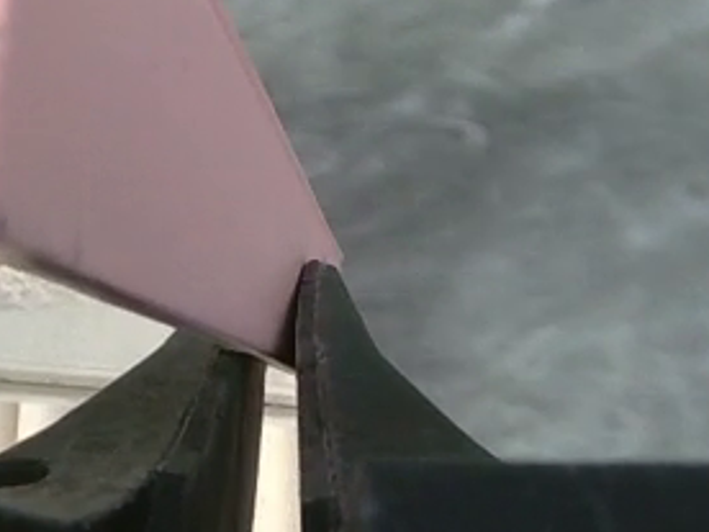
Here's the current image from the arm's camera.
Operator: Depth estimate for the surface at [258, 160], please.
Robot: 117 millimetres
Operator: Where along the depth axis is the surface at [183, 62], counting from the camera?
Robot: 85 millimetres
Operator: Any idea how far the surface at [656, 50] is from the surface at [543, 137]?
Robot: 39 millimetres
